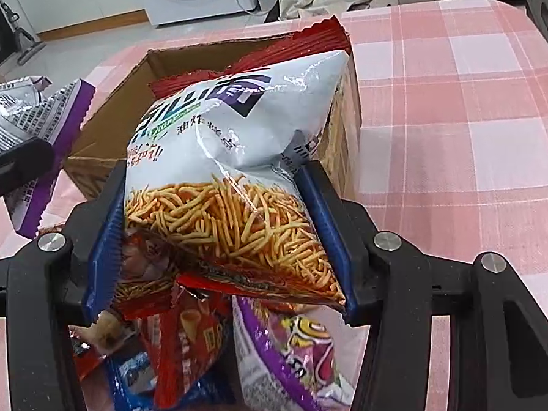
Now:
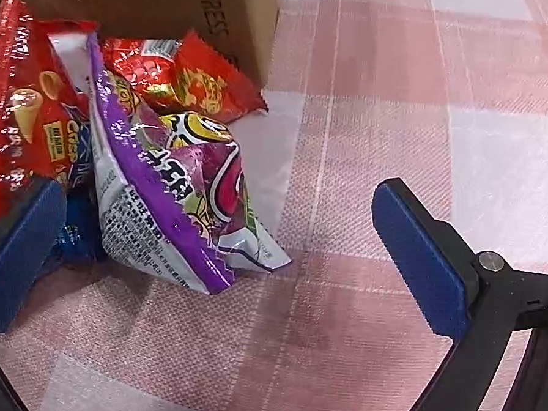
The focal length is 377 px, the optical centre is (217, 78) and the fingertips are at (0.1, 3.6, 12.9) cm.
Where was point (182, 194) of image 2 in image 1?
[300, 375]
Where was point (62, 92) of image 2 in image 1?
[211, 305]
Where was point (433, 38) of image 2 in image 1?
[475, 219]
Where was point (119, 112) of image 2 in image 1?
[255, 322]
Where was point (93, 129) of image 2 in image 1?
[240, 336]
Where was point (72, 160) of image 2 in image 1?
[218, 347]
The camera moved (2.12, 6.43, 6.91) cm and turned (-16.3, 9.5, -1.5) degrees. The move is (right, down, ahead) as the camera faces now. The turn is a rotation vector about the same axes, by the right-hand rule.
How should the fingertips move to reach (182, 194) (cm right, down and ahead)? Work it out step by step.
In image 1: (300, 375)
Lens distortion: too large to triangulate
Estimated depth ≈ 10.1 cm
Right of the camera = (x - centre x) × depth / focal length = (182 - 217) × 10.1 / 377 = -0.9 cm
Down from the camera = (y - centre y) × depth / focal length = (194 - 78) × 10.1 / 377 = 3.1 cm
Offset = (right, down, depth) - fingertips = (-0.9, 3.1, 10.1) - (0.1, 3.6, 12.9) = (-1.0, -0.5, -2.8) cm
Is that point where the fingertips would close? maybe
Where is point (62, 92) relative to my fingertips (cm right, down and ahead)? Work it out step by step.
In image 1: (211, 305)
Lens distortion: too large to triangulate
Estimated depth ≈ 14.2 cm
Right of the camera ≈ -6.2 cm
Down from the camera ≈ 0.6 cm
Offset = (right, down, depth) - fingertips = (-6.2, 0.6, 14.2) - (0.1, 3.6, 12.9) = (-6.3, -3.0, 1.3) cm
Is that point where the fingertips would close? no
